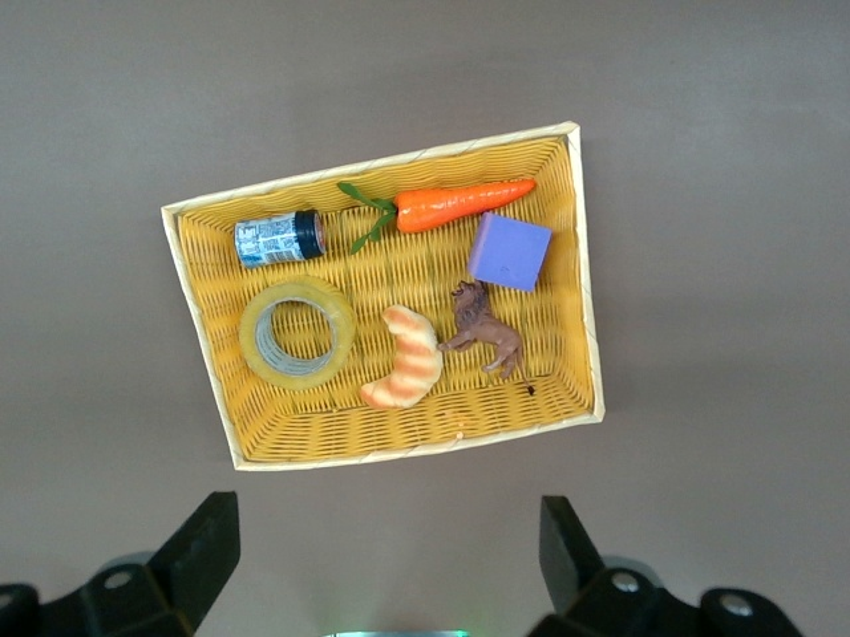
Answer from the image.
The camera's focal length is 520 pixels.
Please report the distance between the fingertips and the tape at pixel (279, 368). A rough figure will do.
39 centimeters
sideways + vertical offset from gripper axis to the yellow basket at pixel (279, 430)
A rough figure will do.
left: 15 centimeters / down: 10 centimeters
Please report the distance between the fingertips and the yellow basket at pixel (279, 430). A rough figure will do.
42 centimeters
